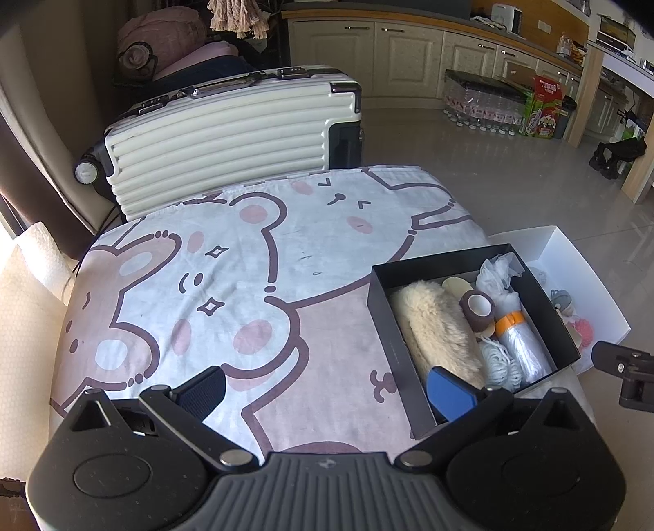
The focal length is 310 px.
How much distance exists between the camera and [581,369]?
0.452m

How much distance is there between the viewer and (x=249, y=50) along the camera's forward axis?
76.0 cm

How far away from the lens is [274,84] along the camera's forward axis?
43.0 centimetres

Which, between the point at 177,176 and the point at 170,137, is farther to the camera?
the point at 177,176

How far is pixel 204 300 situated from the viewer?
1.272 feet

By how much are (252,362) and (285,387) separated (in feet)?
0.161

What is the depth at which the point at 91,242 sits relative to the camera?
1.587 feet

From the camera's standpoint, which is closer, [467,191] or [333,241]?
[333,241]

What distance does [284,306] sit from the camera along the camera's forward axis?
38.0 cm

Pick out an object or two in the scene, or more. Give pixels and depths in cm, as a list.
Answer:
- bear-print cloth [245,286]: 40.1 cm

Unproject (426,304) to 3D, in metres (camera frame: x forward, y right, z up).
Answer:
(0.287, 0.097, -0.005)

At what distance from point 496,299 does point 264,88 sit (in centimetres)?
48.4

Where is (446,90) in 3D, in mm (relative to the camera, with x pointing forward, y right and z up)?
(1140, 580, 1013)

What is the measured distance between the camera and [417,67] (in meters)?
1.088

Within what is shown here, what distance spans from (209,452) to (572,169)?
5.614 ft

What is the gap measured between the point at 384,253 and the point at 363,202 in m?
0.125

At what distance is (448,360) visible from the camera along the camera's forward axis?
257 mm

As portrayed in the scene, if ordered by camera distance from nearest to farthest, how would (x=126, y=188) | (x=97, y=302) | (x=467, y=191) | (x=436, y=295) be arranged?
(x=436, y=295) < (x=97, y=302) < (x=126, y=188) < (x=467, y=191)
